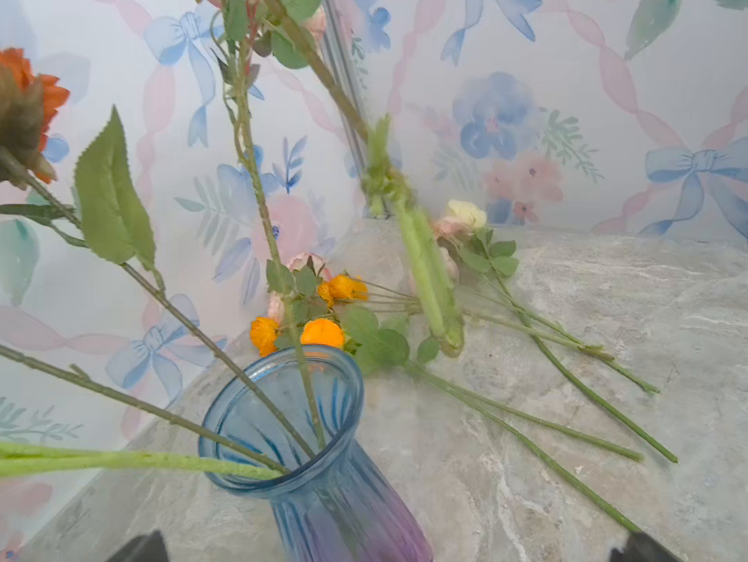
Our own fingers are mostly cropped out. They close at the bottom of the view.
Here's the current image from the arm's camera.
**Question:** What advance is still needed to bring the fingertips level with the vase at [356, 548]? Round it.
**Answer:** ~6 in

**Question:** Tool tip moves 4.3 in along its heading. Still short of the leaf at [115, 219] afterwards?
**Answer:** yes

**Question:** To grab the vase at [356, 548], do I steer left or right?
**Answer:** left

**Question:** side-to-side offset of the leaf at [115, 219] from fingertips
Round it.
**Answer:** left: 7 in

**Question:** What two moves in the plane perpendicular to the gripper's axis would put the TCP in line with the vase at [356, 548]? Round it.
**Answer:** left: 1 in and down: 7 in

